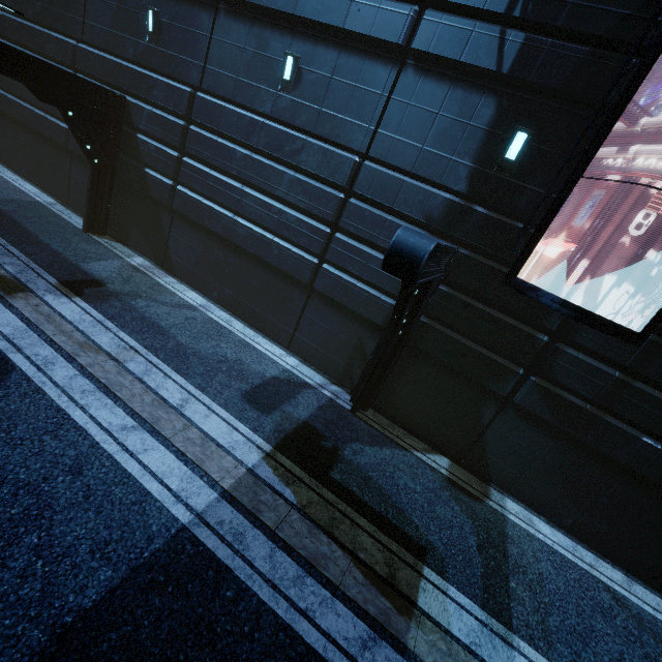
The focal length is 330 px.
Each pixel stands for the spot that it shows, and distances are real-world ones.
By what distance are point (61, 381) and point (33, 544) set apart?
123 inches

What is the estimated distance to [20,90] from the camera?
44.7 ft

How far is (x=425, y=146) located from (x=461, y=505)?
27.6 ft

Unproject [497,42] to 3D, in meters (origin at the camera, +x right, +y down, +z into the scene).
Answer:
(3.38, -5.87, 6.74)

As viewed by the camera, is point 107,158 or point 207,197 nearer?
point 207,197

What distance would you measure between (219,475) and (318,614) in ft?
8.38

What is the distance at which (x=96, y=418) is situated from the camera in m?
5.82

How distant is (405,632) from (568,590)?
4227mm

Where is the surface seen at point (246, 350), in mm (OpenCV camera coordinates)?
(-2483, 564, 9750)

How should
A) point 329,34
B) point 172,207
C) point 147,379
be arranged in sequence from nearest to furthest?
1. point 147,379
2. point 329,34
3. point 172,207

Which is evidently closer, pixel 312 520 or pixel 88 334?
pixel 312 520

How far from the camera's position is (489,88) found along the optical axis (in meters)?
7.11

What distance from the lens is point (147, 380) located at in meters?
7.15

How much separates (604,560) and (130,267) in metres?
15.9

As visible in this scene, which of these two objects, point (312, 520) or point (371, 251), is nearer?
point (312, 520)

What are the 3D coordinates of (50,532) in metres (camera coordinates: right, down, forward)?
(-3.53, 2.53, 4.16)

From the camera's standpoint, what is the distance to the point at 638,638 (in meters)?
6.27

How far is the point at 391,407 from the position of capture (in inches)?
375

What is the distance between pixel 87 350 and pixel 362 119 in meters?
8.43

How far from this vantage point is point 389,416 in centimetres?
966

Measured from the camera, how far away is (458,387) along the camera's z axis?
28.2 feet

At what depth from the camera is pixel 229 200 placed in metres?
10.3

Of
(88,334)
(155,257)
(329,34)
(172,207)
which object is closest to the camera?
(88,334)
